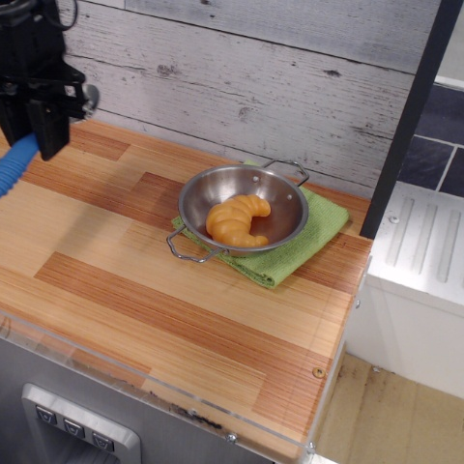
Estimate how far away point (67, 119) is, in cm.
42.1
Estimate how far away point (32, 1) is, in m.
0.364
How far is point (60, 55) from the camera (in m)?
0.405
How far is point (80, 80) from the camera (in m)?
0.375
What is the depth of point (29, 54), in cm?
38.1
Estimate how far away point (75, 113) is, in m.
0.392
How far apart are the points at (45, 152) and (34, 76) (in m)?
0.057
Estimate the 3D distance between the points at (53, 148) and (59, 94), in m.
0.039
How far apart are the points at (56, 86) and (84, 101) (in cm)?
2.3
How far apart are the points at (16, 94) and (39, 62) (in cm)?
3.1
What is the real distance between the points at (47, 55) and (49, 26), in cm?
1.9
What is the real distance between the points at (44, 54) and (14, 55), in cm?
2.4
